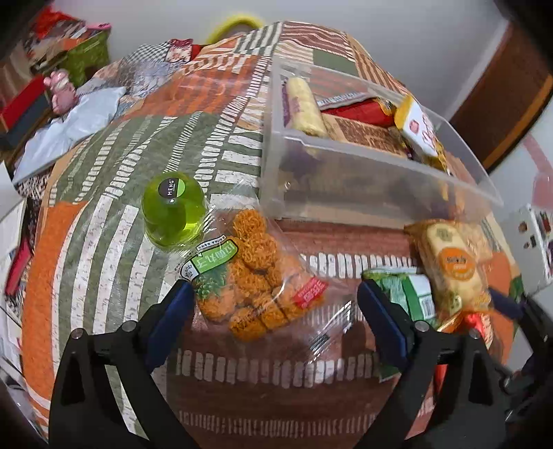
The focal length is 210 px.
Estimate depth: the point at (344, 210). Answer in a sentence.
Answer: The estimated depth of the point at (344, 210) from the camera is 14.6 centimetres.
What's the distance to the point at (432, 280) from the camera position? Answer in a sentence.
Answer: Seen from the camera, the point at (432, 280) lies at a depth of 11.4 centimetres.
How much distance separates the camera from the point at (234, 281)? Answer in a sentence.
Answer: The camera is separated from the point at (234, 281) by 10.8 centimetres.
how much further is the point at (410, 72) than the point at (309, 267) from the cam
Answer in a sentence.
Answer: The point at (410, 72) is farther from the camera than the point at (309, 267) by 106.1 centimetres.
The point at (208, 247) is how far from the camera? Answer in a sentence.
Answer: The z-distance from the camera to the point at (208, 247) is 11.5 centimetres.
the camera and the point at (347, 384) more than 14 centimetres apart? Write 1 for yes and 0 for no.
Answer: 0
